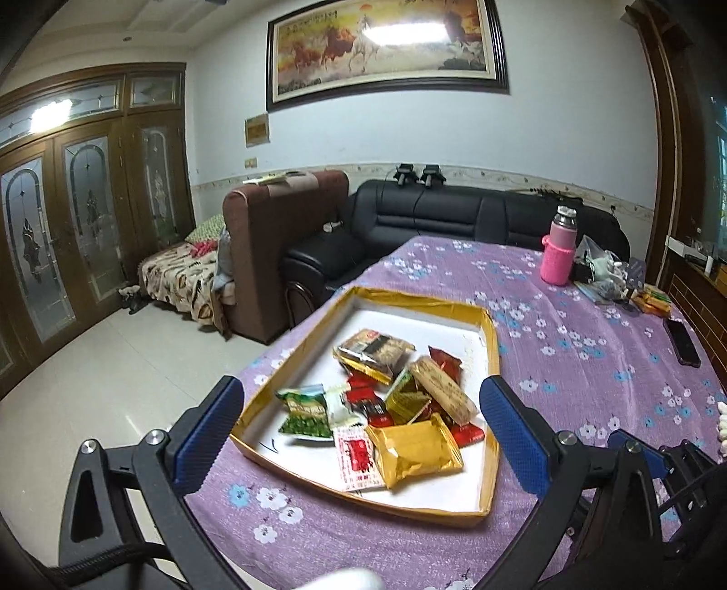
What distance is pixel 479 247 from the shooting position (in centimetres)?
77.5

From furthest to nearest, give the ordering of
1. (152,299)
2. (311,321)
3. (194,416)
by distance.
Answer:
1. (152,299)
2. (311,321)
3. (194,416)

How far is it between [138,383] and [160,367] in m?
0.19

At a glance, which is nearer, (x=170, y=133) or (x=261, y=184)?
(x=261, y=184)

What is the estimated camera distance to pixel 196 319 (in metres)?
1.66

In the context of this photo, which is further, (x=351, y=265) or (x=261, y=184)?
(x=351, y=265)

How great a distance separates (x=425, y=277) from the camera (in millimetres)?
589

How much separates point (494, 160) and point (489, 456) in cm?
178.8

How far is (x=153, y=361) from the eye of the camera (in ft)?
4.61

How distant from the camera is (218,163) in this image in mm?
2387

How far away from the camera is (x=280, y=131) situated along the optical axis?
6.465 ft

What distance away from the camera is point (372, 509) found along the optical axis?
0.18 meters

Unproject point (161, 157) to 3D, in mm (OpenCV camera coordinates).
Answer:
(-2115, -1508, 2118)

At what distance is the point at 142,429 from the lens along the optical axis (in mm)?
955

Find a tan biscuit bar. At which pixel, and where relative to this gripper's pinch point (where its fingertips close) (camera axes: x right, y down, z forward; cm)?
(443, 388), offset (8.3, 5.4, 12.9)

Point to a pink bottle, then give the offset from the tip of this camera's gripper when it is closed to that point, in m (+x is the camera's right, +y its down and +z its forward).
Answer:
(558, 254), offset (0.449, -0.135, 0.383)

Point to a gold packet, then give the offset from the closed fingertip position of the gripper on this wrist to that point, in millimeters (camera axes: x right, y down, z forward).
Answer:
(414,449), offset (46, 93, 78)

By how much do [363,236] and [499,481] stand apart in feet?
5.34

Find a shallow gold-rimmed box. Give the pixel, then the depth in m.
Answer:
[409,300], 0.436 m

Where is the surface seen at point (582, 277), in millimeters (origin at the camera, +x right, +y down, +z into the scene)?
(565, -54, 543)

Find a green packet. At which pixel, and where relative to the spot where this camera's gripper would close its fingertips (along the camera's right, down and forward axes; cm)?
(306, 411), offset (-5.2, 7.4, 12.2)

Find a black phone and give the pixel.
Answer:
[682,341]

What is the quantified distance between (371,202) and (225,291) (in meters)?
1.05
